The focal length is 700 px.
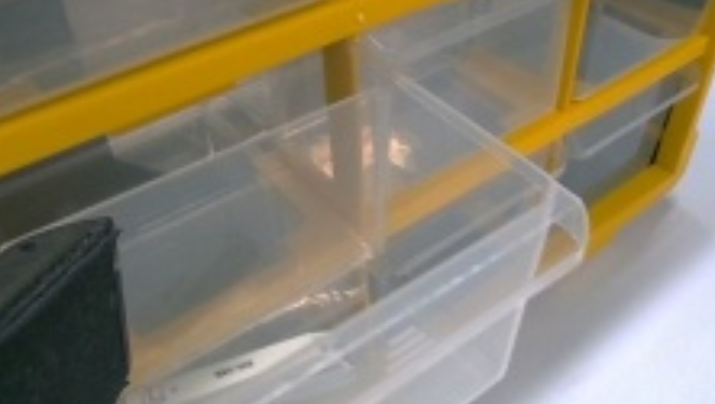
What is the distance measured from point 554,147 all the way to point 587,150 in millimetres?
24

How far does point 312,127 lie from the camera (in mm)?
203

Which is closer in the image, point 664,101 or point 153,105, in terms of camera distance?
point 153,105

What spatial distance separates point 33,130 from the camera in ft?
0.547

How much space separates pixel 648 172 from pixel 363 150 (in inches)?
11.17

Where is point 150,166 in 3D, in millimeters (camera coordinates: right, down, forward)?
(-59, -10, 201)

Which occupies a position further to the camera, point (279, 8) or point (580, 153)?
point (580, 153)

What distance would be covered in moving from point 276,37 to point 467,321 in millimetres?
97

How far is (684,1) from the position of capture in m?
0.350

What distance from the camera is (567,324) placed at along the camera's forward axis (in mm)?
381

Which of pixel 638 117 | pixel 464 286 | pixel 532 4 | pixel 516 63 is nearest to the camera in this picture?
pixel 464 286

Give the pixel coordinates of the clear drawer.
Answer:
[341,302]

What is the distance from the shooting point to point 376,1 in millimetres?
215

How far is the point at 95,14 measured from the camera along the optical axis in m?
0.165

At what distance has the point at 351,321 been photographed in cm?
13.9

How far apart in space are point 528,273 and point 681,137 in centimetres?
31.0

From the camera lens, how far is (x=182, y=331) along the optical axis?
0.226 metres

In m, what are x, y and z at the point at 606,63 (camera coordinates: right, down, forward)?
(0.118, -0.066, 0.328)
